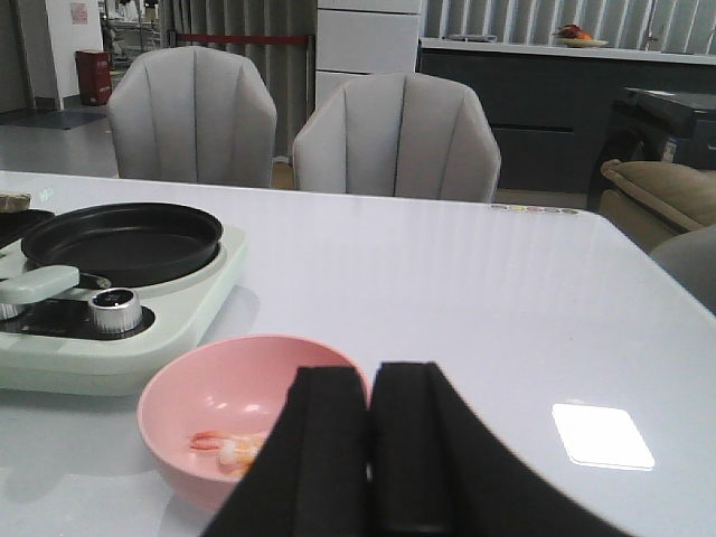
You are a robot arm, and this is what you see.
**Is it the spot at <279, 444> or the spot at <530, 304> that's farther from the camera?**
the spot at <530, 304>

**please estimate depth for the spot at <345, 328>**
0.519 m

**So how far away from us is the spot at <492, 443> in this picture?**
0.082 m

